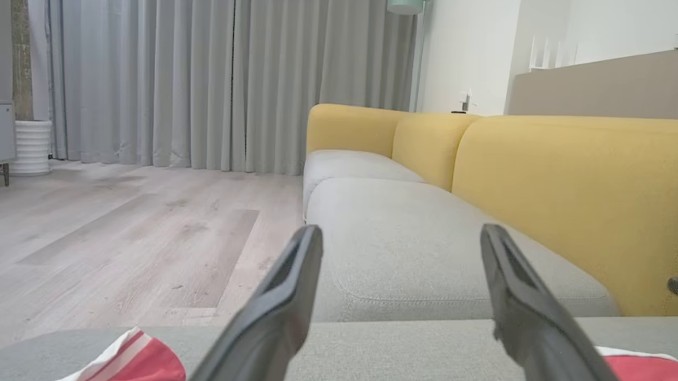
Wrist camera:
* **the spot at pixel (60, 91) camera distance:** 3.47m
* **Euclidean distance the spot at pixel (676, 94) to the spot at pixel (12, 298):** 1.97m
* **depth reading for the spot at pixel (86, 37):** 3.42m
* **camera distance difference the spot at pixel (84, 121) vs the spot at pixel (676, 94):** 2.58m
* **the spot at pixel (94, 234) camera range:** 1.84m
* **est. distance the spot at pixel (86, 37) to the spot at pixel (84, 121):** 0.66m
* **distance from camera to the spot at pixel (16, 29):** 2.76m
